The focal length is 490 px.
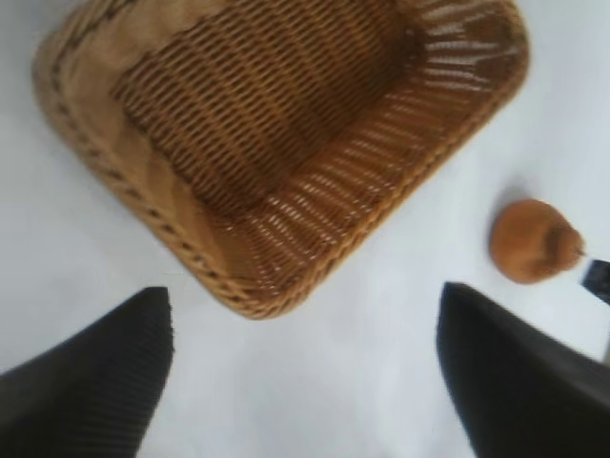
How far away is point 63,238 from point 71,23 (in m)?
0.144

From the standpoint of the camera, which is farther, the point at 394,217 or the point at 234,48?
the point at 394,217

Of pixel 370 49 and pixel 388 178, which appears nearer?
pixel 388 178

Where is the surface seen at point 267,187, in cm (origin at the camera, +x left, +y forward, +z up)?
(3.2, 36.0, 2.1)

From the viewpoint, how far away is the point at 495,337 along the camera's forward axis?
9.3 cm

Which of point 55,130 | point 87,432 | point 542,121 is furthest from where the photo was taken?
point 542,121

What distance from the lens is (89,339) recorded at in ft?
0.298

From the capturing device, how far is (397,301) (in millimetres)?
476

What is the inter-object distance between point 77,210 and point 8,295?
65 mm

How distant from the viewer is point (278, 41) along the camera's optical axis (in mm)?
342

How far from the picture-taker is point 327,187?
351mm

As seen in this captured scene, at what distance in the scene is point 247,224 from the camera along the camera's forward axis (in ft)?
1.162

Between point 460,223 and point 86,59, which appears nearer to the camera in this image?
point 86,59

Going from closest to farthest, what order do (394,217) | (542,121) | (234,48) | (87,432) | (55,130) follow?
(87,432) < (55,130) < (234,48) < (394,217) < (542,121)

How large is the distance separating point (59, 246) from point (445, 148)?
25.9 cm

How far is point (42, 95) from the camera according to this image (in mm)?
215

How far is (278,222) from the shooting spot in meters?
0.346

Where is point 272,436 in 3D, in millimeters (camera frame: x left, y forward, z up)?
(35, 439, -195)

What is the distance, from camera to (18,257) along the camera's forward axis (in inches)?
11.88

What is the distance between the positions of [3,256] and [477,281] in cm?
42.9

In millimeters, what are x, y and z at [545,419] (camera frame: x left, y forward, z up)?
(-35, 75, -31)

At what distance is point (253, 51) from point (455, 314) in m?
0.270

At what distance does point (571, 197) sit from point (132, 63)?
0.494 m
